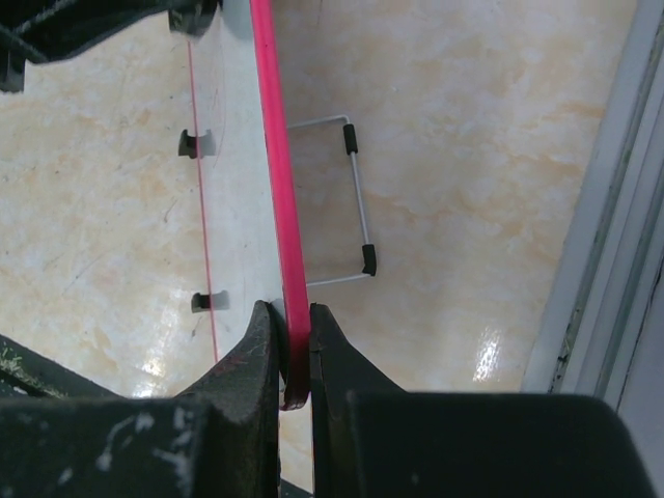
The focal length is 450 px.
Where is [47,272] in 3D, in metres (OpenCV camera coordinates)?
(-0.313, 0.026, 0.477)

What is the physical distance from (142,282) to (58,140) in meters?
0.208

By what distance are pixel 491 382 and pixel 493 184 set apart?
0.160 meters

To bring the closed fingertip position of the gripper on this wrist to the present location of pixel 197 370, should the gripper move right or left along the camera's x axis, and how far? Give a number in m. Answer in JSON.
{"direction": "left", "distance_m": 0.117}

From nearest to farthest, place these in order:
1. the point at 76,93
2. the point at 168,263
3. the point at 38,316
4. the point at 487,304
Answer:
1. the point at 487,304
2. the point at 168,263
3. the point at 38,316
4. the point at 76,93

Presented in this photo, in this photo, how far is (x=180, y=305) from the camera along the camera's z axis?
43.0 cm

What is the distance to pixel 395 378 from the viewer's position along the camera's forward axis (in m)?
0.372

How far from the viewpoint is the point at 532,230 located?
36.4 centimetres

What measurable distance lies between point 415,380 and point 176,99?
0.366 metres

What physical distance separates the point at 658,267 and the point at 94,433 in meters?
0.454

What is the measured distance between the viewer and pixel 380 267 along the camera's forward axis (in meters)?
0.388

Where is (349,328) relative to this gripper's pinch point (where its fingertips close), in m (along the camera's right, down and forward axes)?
(0.024, 0.047, 0.239)

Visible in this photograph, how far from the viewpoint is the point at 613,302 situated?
373 mm

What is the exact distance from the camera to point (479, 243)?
1.220 feet

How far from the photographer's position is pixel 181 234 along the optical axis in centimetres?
44.1

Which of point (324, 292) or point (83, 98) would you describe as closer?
point (324, 292)

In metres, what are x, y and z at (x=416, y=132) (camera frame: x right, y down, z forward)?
(0.074, -0.103, 0.398)

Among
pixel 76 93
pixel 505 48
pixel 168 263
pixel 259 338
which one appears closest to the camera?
pixel 259 338

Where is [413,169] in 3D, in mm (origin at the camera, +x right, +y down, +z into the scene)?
(70, -69, 394)

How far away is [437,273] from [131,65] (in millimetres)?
400

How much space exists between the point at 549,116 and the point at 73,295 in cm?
48.9

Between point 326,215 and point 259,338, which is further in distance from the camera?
point 326,215

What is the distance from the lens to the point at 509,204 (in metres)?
0.371

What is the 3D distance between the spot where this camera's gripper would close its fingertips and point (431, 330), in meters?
0.244

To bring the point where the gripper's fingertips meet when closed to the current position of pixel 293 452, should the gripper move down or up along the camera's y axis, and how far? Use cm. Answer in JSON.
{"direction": "down", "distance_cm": 15.4}

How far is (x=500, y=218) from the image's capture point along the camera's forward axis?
37.1 centimetres

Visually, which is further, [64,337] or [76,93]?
[76,93]
